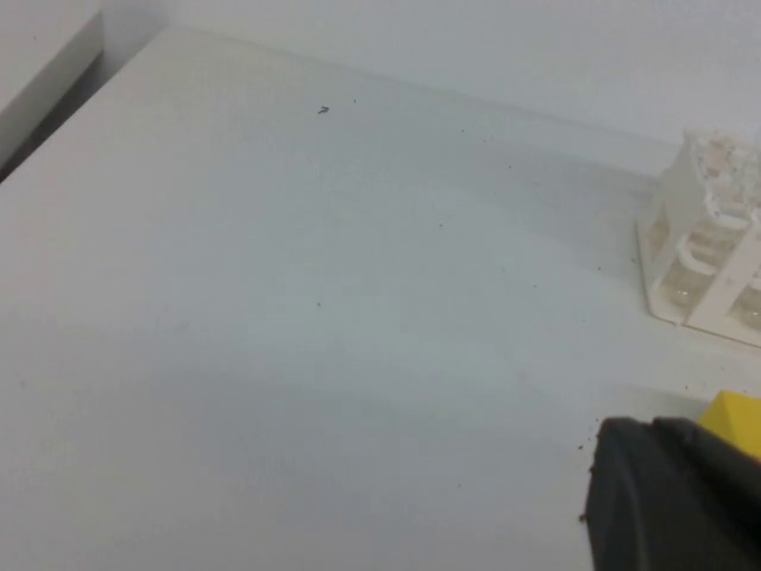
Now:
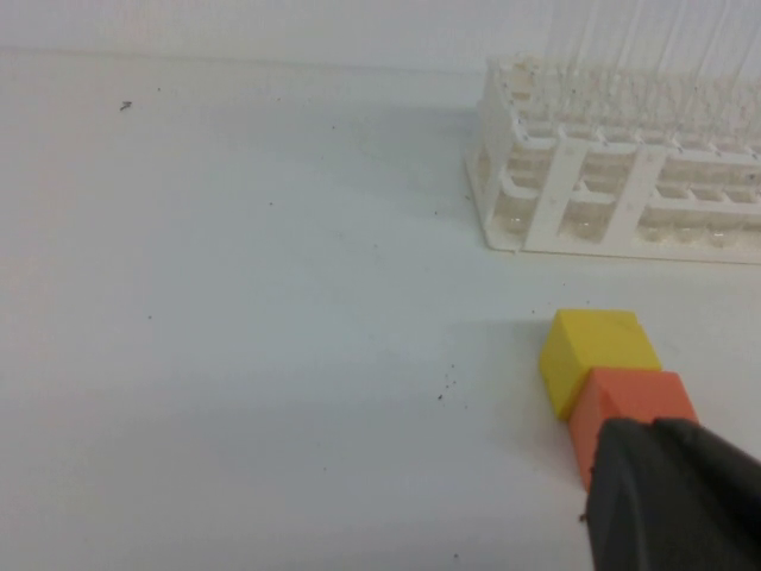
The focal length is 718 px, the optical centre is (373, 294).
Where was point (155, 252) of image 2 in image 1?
[331, 248]
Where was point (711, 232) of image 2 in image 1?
out of view
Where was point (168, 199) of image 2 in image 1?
[349, 202]
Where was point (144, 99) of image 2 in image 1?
[340, 107]
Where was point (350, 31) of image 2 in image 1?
[543, 79]
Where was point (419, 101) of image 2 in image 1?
[598, 158]
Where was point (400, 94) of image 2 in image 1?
[580, 147]
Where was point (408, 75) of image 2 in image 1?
[591, 130]
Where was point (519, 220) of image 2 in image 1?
[686, 294]
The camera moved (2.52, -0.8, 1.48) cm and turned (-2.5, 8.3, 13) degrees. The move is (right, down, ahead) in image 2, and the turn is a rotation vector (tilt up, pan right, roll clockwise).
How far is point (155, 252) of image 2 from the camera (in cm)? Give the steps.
Match in image 1: (331, 248)
Lens distortion: small
With the camera's turn undone = (331, 248) rotated by (2.5, -8.3, -13) degrees = (212, 238)
Parallax in x = 212 - 155 = 57 px
Pixels from centre = 212 - 373 = -161 px
Depth = (focal length * move right - pixels from centre * move ahead) / parallax = (718 * 2.52 - (-161) * 1.48) / 57 = (1809.36 - (-238.28)) / 57 = 2047.64 / 57 = 35.9 cm
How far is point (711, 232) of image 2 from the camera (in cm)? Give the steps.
Match in image 1: out of view, so can't triangulate
Estimated depth ≈ 39.2 cm
